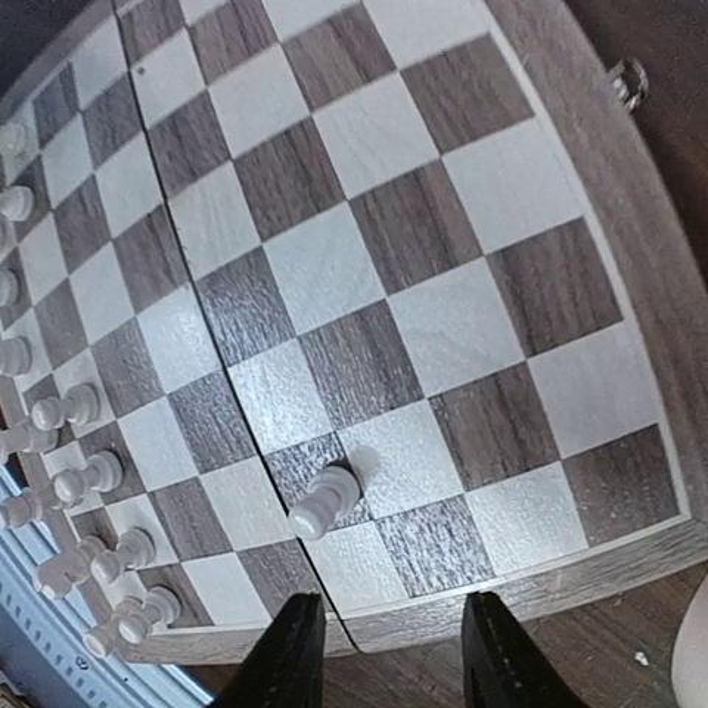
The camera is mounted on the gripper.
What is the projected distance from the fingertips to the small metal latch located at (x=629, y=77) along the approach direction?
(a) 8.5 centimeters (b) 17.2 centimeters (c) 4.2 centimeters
(a) 8.5 centimeters

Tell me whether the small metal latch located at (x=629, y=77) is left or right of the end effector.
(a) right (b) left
(a) right

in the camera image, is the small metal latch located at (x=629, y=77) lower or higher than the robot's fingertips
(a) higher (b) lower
(a) higher

